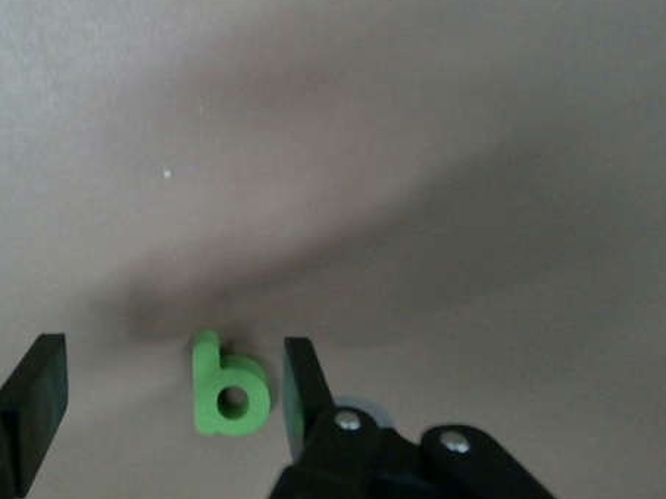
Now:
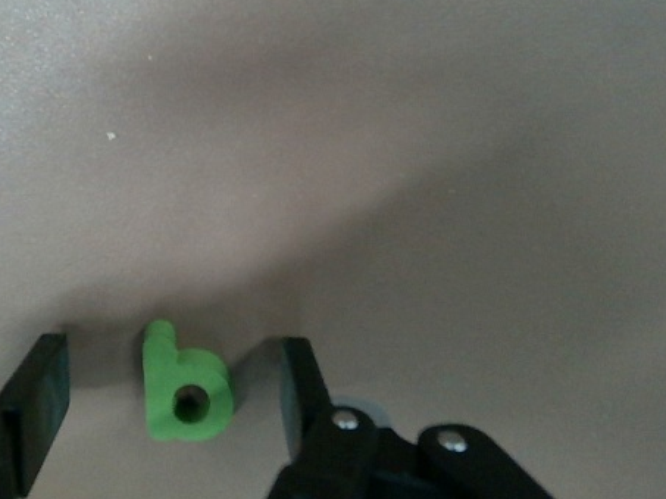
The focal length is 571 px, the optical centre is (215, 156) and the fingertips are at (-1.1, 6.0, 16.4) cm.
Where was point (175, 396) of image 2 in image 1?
[219, 396]
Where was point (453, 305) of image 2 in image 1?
[466, 306]
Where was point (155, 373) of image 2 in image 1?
[201, 375]
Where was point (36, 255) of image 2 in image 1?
[98, 268]
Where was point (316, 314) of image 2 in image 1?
[343, 315]
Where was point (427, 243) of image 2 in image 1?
[442, 247]
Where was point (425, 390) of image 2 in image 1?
[440, 387]
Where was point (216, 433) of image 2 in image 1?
[255, 428]
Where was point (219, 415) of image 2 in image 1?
[258, 412]
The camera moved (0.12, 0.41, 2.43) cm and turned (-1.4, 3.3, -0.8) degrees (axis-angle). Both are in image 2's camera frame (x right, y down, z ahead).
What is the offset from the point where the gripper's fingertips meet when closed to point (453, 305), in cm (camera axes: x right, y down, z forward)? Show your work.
Same point in image 1: (466, 306)
Lens distortion: small
With the camera's turn undone = (466, 306) rotated by (1.4, -3.3, 0.8) degrees = (424, 291)
Disparity in x = 424 − 453 = -29 px
Pixels from centre = 424 − 215 = 209 px
Depth = (focal length × move right − pixels from centre × move ahead) ÷ disparity = (571 × 0.12 − 209 × 2.43) ÷ (-29) = (68.52 − 507.87) ÷ (-29) = -439.35 ÷ (-29) = 15.2 cm
Right of the camera = (x − centre x) × depth ÷ focal length = (453 − 215) × 15.2 ÷ 571 = 6.3 cm
Down from the camera = (y − centre y) × depth ÷ focal length = (305 − 156) × 15.2 ÷ 571 = 4.0 cm
Offset = (right, down, depth) − fingertips = (6.3, 4.0, 15.2) − (-1.1, 6.0, 16.4) = (7.4, -2.0, -1.2) cm
Between the fingers? no
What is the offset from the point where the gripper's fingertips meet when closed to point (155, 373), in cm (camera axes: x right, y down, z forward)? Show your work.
Same point in image 1: (201, 375)
Lens distortion: small, but the point shifts too little to triangulate reliably
Depth by eye ≈ 15.2 cm
Right of the camera = (x − centre x) × depth ÷ focal length = (155 − 215) × 15.2 ÷ 571 = -1.6 cm
Down from the camera = (y − centre y) × depth ÷ focal length = (373 − 156) × 15.2 ÷ 571 = 5.8 cm
Offset = (right, down, depth) − fingertips = (-1.6, 5.8, 15.2) − (-1.1, 6.0, 16.4) = (-0.5, -0.2, -1.2) cm
Between the fingers? yes
